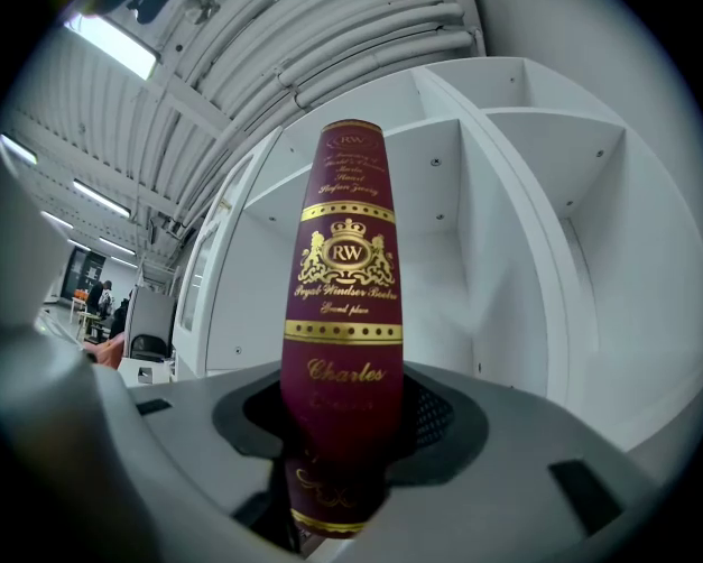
In the comparison between pixel (206,306) and pixel (498,298), the closer to the camera is pixel (498,298).
Pixel (488,165) lies at roughly 4.1in from the camera.
From the lens, pixel (251,282) is about 12.4in away.
Pixel (391,347) lies at roughly 2.8in from the camera.
